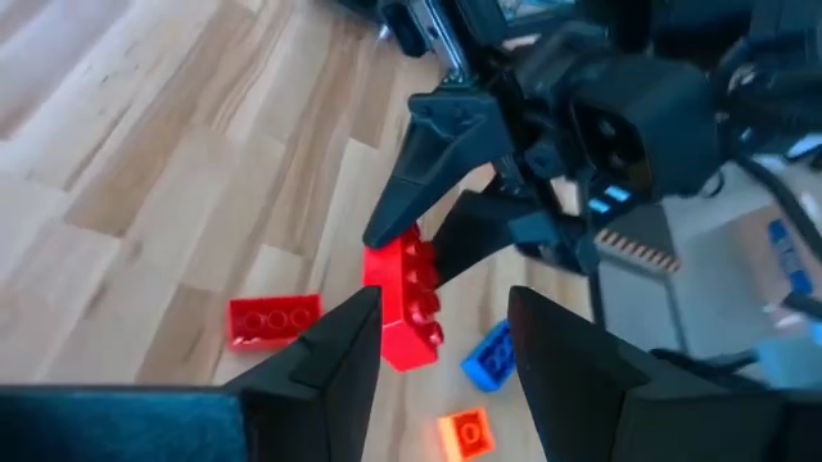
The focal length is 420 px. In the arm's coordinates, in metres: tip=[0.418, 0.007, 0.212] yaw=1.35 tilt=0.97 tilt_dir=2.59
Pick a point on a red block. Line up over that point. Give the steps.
Red block: pixel (266, 321)
Where the gripper would land: (287, 418)
Gap right in the picture ≈ -0.027 m
Gap up in the picture ≈ 0.058 m
Picture right, in the arm's axes = (cos(yaw), sin(yaw)) = (cos(1.35), sin(1.35)) = (0.219, 0.976)
Picture up, in the arm's axes = (-sin(yaw), cos(yaw)) = (-0.976, 0.219)
Move = gap right * picture right + gap up * picture up = -0.027 * (0.219, 0.976) + 0.058 * (-0.976, 0.219) = (-0.063, -0.014) m
New position = tip + move = (0.418, 0.007) + (-0.063, -0.014) = (0.355, -0.007) m
Distance to move = sqrt((-0.063)^2 + (-0.014)^2) = 0.065 m
Lined up before the move (within 0.02 m)? 0.065 >= 0.02, so no
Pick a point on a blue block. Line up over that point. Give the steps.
Blue block: pixel (489, 365)
Where the gripper would land: (287, 418)
Gap right in the picture ≈ 0.161 m
Gap up in the picture ≈ 0.050 m
Picture right, in the arm's axes = (cos(yaw), sin(yaw)) = (cos(1.35), sin(1.35)) = (0.219, 0.976)
Picture up, in the arm's axes = (-sin(yaw), cos(yaw)) = (-0.976, 0.219)
Move = gap right * picture right + gap up * picture up = 0.161 * (0.219, 0.976) + 0.050 * (-0.976, 0.219) = (-0.014, 0.168) m
New position = tip + move = (0.418, 0.007) + (-0.014, 0.168) = (0.404, 0.175) m
Distance to move = sqrt((-0.014)^2 + 0.168^2) = 0.169 m
Lined up before the move (within 0.02 m)? 0.169 >= 0.02, so no
